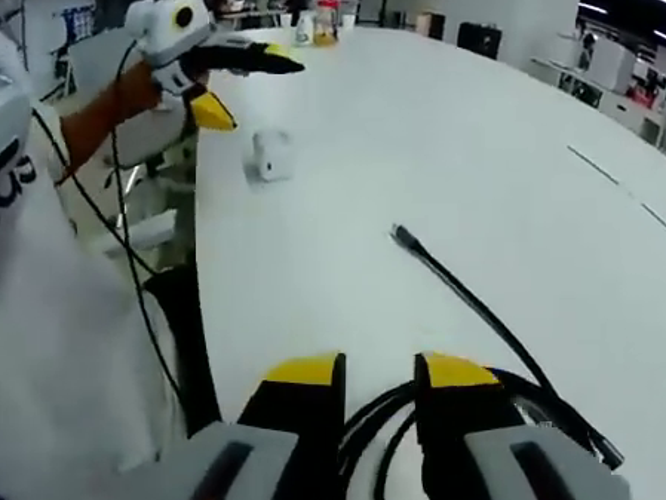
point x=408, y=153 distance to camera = 353 millimeters
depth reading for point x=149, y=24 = 214 millimeters
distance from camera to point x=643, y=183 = 360 millimeters
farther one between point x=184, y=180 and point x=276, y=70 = Point x=184, y=180
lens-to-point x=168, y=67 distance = 255 millimeters
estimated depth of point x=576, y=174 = 350 millimeters
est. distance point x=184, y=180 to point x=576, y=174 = 1601 millimeters
